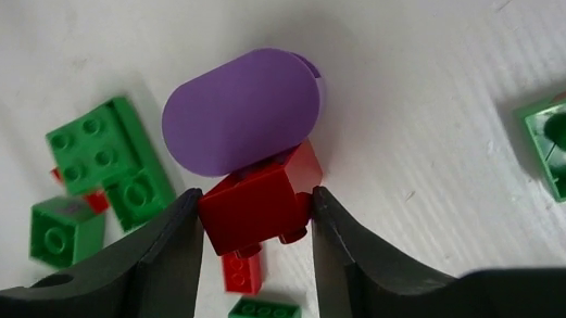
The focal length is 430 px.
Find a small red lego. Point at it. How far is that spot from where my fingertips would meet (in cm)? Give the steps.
Where the fingertips would meet: pixel (258, 197), depth ≈ 14.9 cm
Small red lego: pixel (244, 272), depth ≈ 20.3 cm
Ahead = object depth − fingertip depth = 20.3 − 14.9 = 5.4 cm
Right of the fingertips ≈ -0.8 cm
Down from the fingertips ≈ 4.3 cm
Straight-line distance = √(ahead² + right² + down²) = √(5.4² + (-0.8)² + 4.3²) = 6.9 cm
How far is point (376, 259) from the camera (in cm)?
8.4
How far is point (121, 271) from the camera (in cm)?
7.8
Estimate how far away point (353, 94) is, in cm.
18.0
